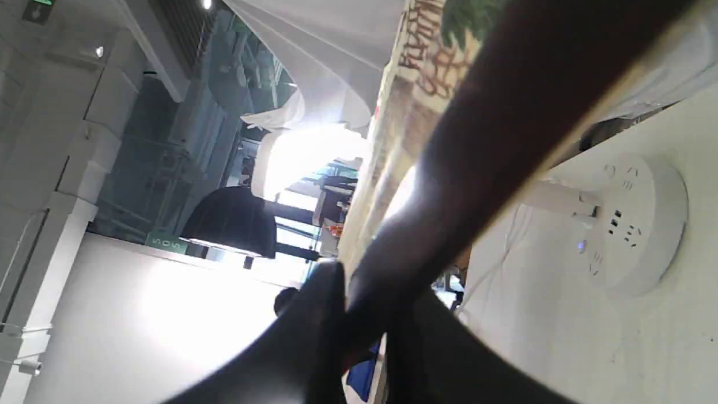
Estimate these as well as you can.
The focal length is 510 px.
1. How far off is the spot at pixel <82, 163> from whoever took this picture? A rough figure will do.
I'd estimate 3.9 m.
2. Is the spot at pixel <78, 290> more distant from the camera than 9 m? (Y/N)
N
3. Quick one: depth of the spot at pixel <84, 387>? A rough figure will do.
It's 3.7 m away.
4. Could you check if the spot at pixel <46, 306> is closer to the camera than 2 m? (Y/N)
N
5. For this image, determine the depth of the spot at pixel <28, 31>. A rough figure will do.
About 3.9 m from the camera.
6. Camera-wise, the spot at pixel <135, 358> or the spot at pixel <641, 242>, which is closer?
The spot at pixel <641, 242>, by the look of it.
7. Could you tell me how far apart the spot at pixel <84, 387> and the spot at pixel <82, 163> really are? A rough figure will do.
My estimate is 1.6 m.
